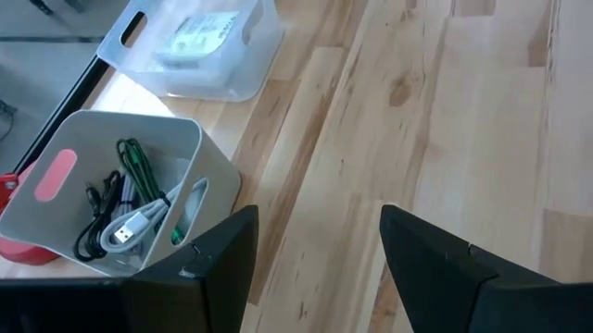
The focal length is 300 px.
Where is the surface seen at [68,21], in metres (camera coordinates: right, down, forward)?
(-2.311, -1.480, 2.973)

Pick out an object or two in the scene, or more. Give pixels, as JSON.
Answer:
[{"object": "green cable", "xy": [139, 166]}]

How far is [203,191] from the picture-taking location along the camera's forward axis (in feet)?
0.88

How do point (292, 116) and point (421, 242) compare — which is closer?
point (421, 242)

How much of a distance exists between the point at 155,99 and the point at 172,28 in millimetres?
115

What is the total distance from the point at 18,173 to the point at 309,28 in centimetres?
44.8

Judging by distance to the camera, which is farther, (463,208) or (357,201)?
(357,201)

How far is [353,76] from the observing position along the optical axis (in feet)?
1.05

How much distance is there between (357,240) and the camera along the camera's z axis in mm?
243

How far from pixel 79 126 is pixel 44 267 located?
0.574ft

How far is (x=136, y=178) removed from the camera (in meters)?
0.31

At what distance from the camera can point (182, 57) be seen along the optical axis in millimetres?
409

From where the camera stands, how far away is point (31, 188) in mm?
296

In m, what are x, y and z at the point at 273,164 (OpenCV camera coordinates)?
(-0.025, -0.005, 0.302)

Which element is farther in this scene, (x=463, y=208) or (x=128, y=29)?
(x=128, y=29)

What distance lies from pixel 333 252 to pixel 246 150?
0.14m

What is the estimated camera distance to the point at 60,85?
2467 millimetres

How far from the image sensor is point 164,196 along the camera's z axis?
290 mm
